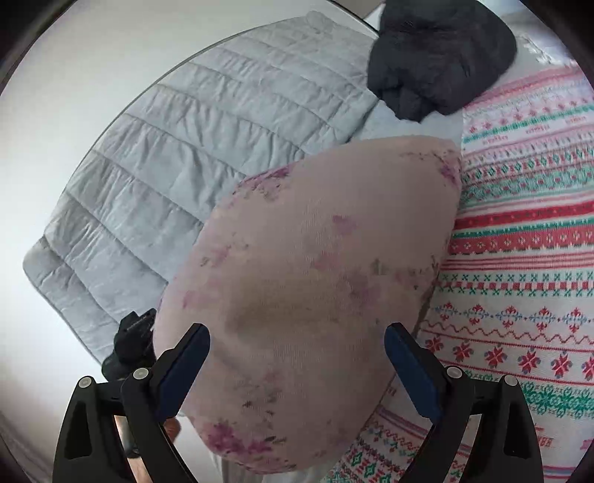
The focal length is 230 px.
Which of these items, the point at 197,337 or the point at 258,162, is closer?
the point at 197,337

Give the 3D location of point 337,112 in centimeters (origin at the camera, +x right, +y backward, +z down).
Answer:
(11.1, -54.9, -41.6)

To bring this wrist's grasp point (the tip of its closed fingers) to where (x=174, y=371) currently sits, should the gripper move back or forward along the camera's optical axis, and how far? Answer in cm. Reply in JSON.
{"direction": "back", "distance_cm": 5.8}

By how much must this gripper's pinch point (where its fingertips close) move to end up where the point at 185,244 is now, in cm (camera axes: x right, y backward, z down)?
(-24.1, -31.9, -6.6)

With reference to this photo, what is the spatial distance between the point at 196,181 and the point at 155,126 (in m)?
0.205

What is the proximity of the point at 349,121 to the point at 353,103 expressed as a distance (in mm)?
89

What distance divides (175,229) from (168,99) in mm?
369

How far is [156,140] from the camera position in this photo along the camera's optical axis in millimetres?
415

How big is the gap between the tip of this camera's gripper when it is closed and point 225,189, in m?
0.417

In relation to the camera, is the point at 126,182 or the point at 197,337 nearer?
the point at 197,337

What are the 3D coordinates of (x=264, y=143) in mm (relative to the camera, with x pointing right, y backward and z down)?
(-80, -487, -270)

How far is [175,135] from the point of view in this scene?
16.95 inches

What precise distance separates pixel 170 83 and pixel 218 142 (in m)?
0.282

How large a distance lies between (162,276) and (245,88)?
525mm

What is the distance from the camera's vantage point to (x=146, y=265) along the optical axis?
1.395 ft

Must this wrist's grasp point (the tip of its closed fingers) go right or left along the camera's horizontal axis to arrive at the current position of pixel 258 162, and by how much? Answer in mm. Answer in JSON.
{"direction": "left", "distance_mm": 91}

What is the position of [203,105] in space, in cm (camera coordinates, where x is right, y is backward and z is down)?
(-24.1, -45.2, -39.0)

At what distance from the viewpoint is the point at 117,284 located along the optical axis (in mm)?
403

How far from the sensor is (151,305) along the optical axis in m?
0.432

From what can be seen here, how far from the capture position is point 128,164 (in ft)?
1.290

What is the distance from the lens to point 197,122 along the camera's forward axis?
0.447 metres

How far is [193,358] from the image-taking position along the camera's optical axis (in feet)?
0.298

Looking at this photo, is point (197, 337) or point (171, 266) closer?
point (197, 337)

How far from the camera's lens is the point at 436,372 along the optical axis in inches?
2.63

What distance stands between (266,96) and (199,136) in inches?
8.49
